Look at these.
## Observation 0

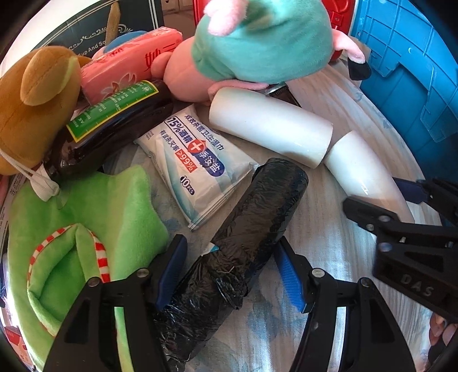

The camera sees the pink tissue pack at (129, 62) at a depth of 117 mm.
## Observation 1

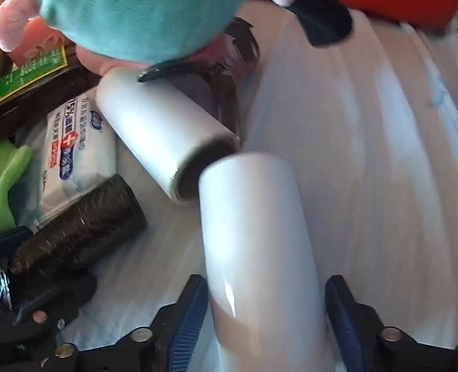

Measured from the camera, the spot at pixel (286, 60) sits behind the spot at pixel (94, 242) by 66 mm.
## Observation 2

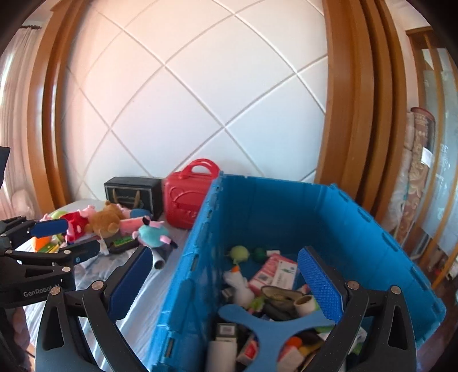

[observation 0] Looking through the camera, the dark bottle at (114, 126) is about 117 mm away.
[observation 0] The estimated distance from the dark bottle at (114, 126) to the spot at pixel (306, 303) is 174 mm.
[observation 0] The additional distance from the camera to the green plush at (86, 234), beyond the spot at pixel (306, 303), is 36 mm.
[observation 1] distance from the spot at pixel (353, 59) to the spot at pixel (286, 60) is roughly 53 mm
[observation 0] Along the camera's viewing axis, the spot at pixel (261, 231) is 95 mm out.
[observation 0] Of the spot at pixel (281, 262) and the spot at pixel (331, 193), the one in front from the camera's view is the spot at pixel (281, 262).
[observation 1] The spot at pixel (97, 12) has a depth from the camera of 80 mm.
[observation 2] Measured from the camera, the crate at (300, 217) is 563 mm away.
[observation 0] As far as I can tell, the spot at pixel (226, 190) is 135 mm from the camera.
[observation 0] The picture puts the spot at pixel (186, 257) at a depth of 117 mm.
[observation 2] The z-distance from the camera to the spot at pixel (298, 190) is 536 mm.
